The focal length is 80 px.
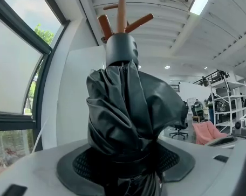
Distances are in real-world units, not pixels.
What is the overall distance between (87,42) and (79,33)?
26.5 centimetres

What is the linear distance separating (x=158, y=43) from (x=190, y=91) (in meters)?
5.384

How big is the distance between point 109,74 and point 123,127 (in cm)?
5.0

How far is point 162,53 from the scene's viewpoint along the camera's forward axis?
6.385ft

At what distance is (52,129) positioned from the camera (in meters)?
0.600

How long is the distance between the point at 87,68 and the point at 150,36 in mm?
1747

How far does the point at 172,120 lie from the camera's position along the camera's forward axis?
6.6cm

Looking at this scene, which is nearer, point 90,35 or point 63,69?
point 63,69

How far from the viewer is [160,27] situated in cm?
127.8

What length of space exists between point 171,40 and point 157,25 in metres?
0.625

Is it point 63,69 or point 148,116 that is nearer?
point 148,116

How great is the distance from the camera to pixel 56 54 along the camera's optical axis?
746mm

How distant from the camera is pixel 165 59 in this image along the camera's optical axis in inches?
82.26

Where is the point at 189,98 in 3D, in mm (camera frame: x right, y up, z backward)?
(5017, -36, -5127)

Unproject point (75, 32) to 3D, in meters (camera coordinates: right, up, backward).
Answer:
(-0.620, 0.844, -0.791)

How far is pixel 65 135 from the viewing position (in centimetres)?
58.8

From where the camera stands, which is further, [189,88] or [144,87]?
[189,88]

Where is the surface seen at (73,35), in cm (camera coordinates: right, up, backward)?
(-62.3, 78.0, -78.1)

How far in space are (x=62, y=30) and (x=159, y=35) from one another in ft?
6.237

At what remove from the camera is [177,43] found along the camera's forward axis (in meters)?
1.541

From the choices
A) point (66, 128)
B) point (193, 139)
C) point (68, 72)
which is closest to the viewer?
point (66, 128)

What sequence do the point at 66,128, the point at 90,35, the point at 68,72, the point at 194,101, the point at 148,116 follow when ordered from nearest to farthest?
the point at 148,116, the point at 66,128, the point at 68,72, the point at 90,35, the point at 194,101

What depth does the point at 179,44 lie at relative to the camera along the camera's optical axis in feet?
4.950
